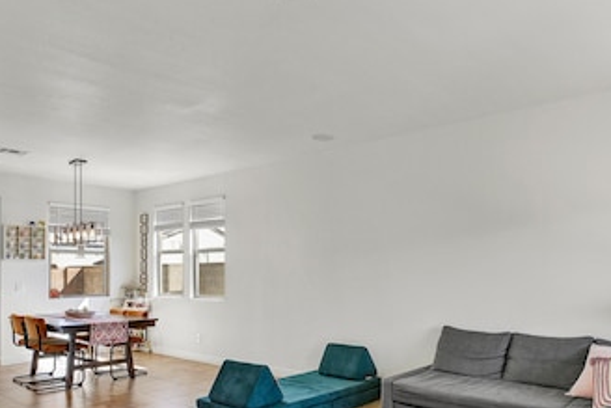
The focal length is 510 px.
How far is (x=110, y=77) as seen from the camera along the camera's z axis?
406 cm

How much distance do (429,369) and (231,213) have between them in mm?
3830

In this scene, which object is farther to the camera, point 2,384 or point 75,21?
point 2,384

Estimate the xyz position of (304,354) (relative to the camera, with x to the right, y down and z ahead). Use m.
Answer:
(0.01, 1.83, 6.00)

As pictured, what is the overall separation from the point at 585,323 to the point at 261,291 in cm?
407

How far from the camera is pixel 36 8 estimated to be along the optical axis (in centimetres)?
310

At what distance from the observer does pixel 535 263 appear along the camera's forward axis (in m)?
4.05

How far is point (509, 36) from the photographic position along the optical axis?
3.09m

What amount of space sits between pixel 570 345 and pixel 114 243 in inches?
286

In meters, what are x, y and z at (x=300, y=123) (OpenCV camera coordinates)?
(0.00, -0.73, 5.03)

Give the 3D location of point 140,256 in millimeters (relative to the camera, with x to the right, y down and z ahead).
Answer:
(-2656, 927, 8911)

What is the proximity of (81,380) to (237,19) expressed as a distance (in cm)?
508

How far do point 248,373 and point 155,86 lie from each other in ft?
7.66

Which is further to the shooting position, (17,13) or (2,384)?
(2,384)

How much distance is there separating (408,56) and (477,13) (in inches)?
26.5

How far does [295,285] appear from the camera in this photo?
6200 mm

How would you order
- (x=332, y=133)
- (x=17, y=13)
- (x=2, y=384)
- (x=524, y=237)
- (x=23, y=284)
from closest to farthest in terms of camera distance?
(x=17, y=13) < (x=524, y=237) < (x=332, y=133) < (x=2, y=384) < (x=23, y=284)

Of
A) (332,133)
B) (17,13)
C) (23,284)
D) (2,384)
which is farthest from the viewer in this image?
(23,284)

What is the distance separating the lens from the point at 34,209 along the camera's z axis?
26.5 ft

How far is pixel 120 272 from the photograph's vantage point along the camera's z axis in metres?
8.81

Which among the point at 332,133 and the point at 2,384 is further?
the point at 2,384

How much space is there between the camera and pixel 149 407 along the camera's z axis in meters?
5.00

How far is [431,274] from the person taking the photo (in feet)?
15.7
